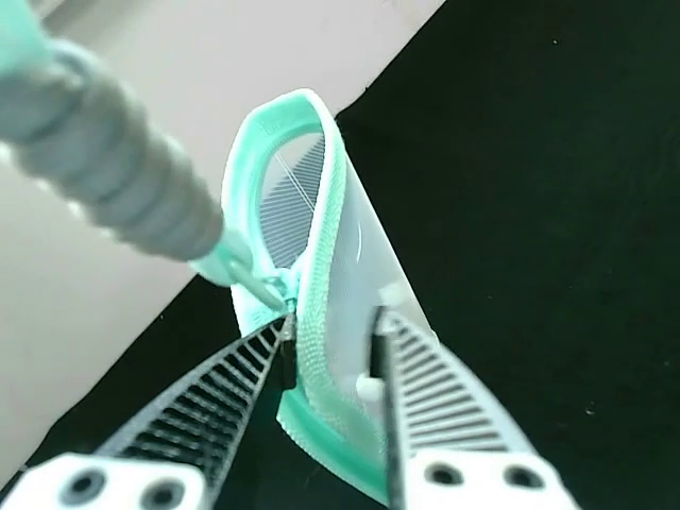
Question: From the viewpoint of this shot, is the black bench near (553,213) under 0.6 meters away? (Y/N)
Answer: Y

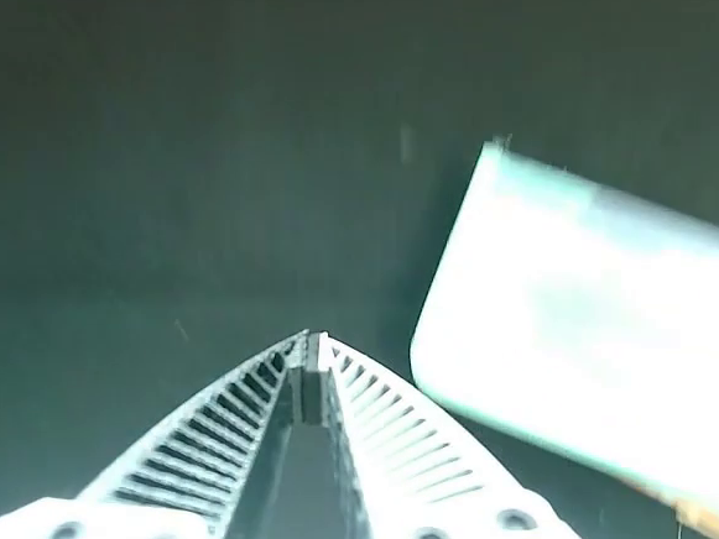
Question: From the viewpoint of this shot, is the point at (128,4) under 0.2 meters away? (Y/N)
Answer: N

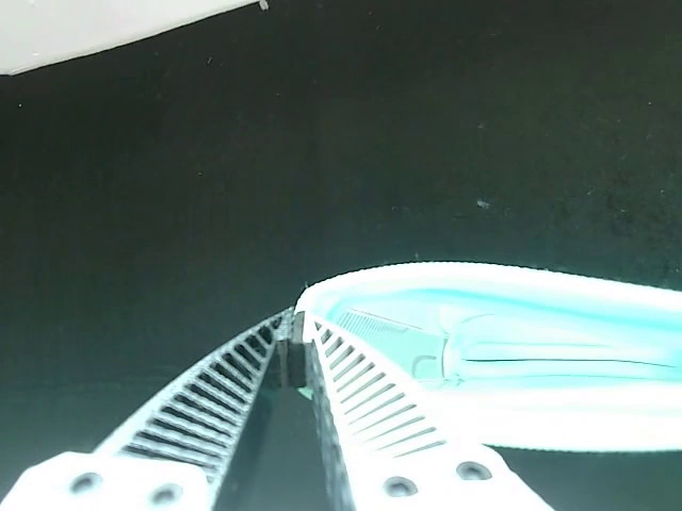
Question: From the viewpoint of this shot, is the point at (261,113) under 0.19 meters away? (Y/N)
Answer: N

